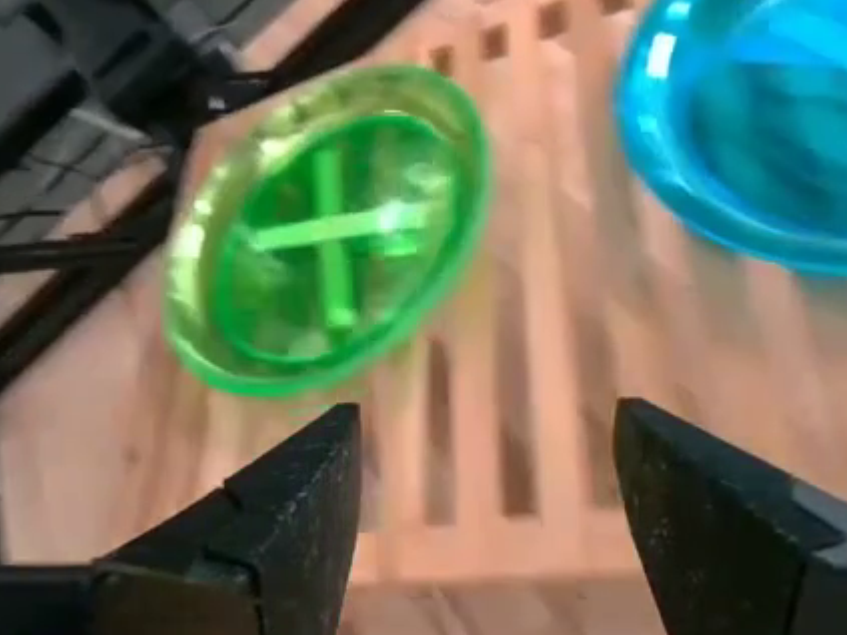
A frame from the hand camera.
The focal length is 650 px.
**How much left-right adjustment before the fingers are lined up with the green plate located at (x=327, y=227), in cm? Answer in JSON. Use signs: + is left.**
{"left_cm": 5.6}

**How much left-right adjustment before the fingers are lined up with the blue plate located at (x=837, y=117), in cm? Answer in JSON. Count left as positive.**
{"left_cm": -11.7}

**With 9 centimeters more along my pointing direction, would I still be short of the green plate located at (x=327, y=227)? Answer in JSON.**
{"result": true}

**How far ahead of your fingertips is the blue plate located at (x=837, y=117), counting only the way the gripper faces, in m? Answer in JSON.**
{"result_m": 0.117}

